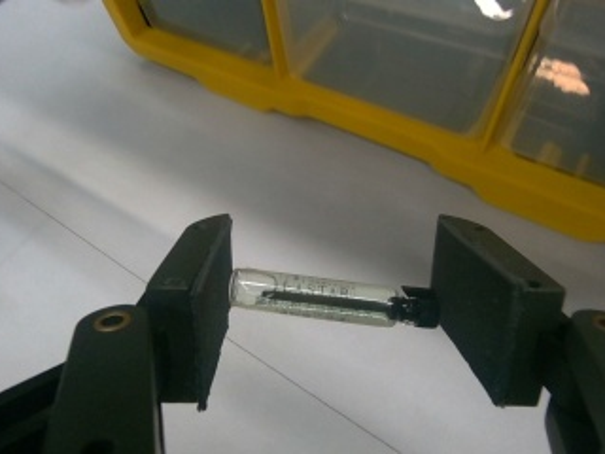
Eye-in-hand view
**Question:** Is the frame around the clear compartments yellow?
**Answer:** Yes, it is yellow.

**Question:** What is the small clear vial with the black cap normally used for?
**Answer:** It is used to hold a small amount of liquid, such as a perfume sample.

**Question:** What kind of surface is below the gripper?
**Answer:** A plain white, flat surface

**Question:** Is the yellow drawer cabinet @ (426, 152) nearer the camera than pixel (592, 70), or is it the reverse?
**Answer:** pixel (592, 70)

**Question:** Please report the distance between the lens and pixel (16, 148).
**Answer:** approximately 10.9 inches

